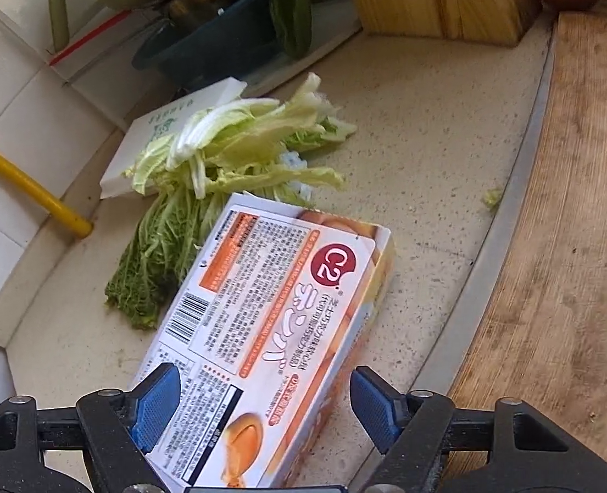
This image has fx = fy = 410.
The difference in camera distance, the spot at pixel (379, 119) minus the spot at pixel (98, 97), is -144 mm.
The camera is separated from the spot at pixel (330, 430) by 165 mm.
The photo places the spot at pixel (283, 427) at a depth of 142 mm.
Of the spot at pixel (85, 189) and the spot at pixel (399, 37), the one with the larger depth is the spot at pixel (85, 189).
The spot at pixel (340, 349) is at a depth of 151 mm.
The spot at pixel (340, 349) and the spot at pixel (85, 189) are 413 mm apart.
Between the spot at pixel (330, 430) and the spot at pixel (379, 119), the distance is 202 mm.
